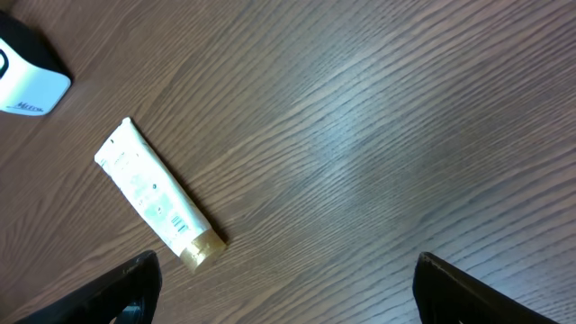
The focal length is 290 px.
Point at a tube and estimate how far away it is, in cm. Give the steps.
Position in the image: (127, 157)
Opposite edges: (110, 136), (208, 265)
Span in pixels = sqrt((208 - 110)**2 + (265 - 136)**2) = 162 px
Real span ~ 21.2 cm
Depth = focal length * real span / span in pixels = 290 * 21.2 / 162 = 38.0 cm
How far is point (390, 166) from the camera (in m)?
0.286
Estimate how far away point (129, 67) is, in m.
0.376
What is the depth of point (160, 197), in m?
0.341
